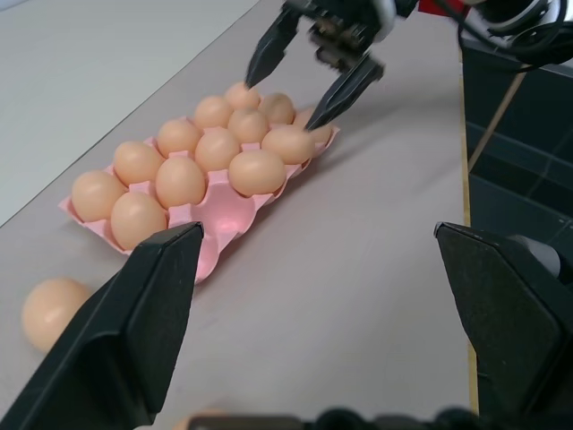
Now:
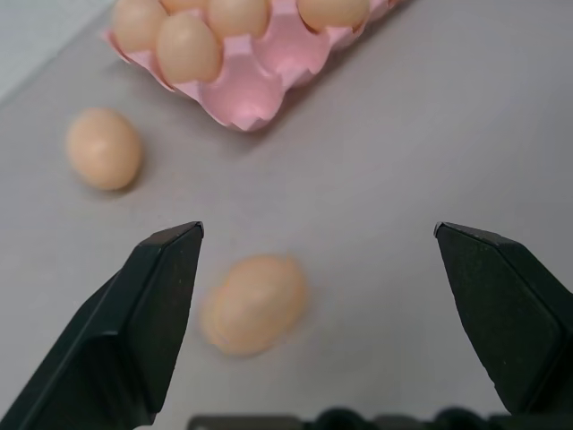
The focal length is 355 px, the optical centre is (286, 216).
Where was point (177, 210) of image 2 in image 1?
hidden
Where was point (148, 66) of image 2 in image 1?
[102, 234]
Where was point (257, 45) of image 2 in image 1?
[196, 211]
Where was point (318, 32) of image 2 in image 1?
[246, 197]
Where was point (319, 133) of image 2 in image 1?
[250, 281]
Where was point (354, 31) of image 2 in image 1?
[275, 195]
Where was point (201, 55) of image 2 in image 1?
[149, 225]
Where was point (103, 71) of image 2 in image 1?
[60, 228]
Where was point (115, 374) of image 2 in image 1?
on the gripper
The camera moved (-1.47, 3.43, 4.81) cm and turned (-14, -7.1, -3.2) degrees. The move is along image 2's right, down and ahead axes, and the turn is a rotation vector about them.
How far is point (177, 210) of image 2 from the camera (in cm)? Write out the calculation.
Match in image 1: hidden, so can't triangulate
Estimated depth ≈ 19.5 cm
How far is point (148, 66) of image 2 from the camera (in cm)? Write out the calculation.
Match in image 1: (102, 234)
Lens distortion: small
Without the rotation = (102, 234) rotated by (14, 7.1, 3.2) degrees = (153, 139)
Shift in y = 139 - 66 = 73 px
Pixels from centre = 139 - 216 = -77 px
Depth = (focal length × move down - pixels from centre × move ahead) / shift = (355 × 3.43 - (-77) × 4.81) / 73 = (1217.65 - (-370.37)) / 73 = 1588.02 / 73 = 21.8 cm
